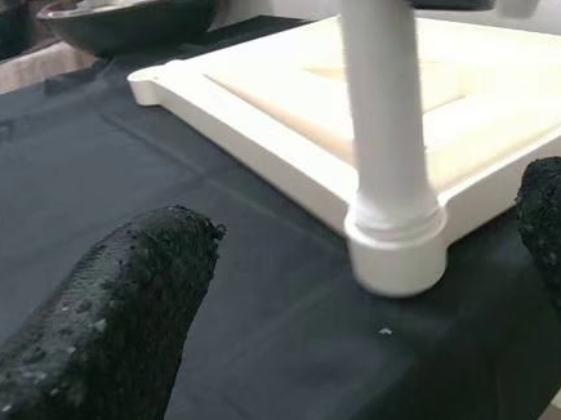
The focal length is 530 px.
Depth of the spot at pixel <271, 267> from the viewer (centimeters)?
31.1 cm

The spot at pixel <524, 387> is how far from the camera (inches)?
10.7 in

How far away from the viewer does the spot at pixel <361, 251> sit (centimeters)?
26.2 cm

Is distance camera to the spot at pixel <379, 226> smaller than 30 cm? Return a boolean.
true

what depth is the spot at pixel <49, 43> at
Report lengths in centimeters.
107.1 cm

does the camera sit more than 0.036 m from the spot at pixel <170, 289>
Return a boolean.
true

